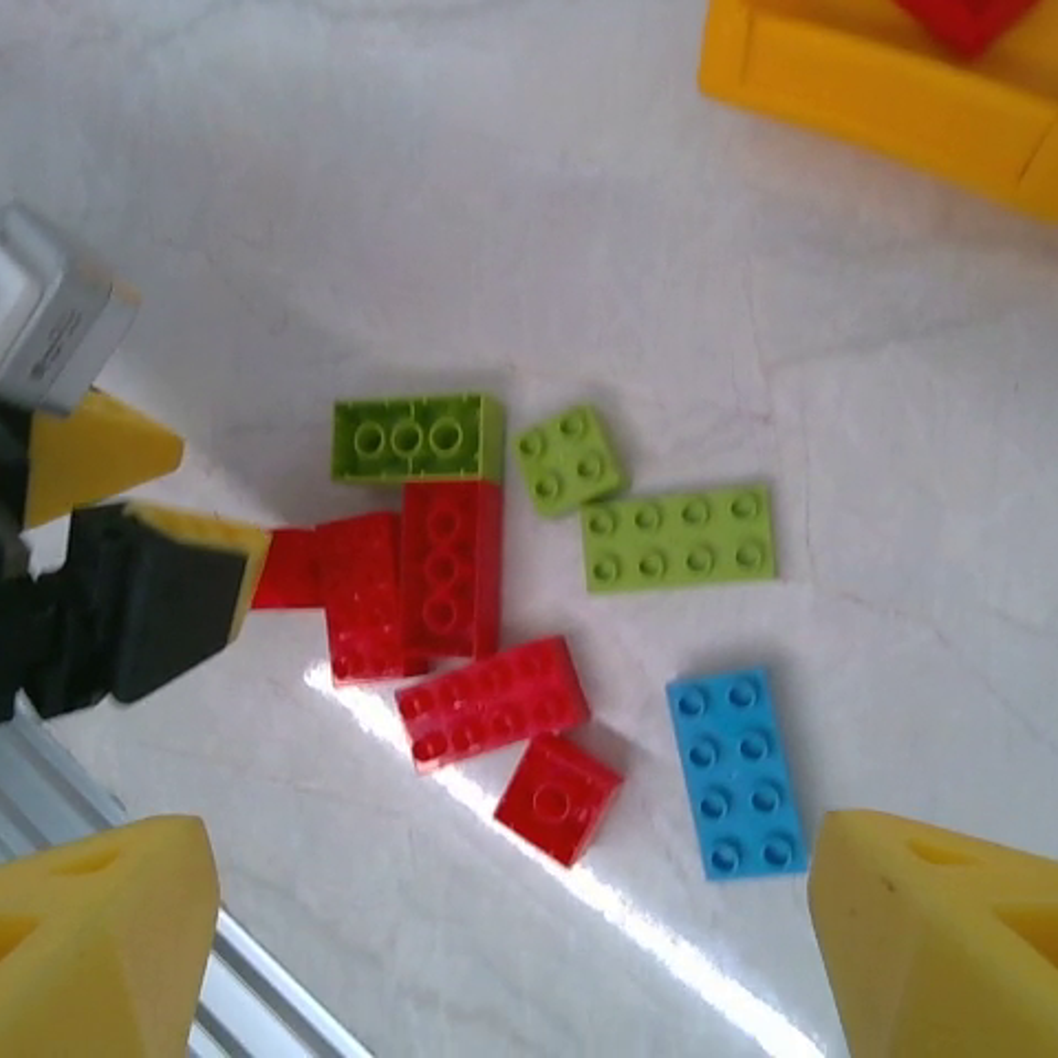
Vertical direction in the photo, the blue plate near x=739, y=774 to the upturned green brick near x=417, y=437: up.
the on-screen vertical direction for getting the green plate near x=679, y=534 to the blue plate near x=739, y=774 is down
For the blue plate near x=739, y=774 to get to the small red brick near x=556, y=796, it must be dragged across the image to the left.
